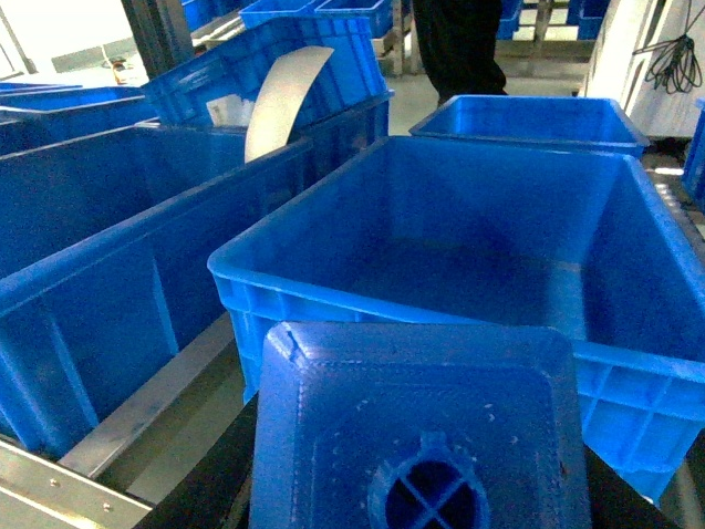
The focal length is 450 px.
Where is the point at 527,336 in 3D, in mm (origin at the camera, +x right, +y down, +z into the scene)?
(26, 11, 65)

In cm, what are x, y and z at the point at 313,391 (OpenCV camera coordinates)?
(-0.5, 1.7, 6.0)

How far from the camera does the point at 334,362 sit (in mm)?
61

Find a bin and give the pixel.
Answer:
(463, 255)

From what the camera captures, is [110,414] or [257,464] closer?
[257,464]

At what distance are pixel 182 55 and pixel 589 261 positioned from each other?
0.928 metres

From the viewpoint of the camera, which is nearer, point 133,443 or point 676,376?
point 676,376

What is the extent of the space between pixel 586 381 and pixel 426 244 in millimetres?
468

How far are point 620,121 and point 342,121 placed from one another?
1.519 ft

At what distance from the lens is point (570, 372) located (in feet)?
0.211

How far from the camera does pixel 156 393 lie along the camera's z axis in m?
0.408

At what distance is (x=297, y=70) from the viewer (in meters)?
0.629

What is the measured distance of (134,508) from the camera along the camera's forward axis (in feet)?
1.039

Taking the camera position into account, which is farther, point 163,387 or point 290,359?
point 163,387

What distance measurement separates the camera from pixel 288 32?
0.696 metres

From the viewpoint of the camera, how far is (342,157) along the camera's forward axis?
83.7 centimetres

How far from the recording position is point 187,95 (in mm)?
778

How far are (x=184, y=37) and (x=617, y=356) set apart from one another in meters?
1.065
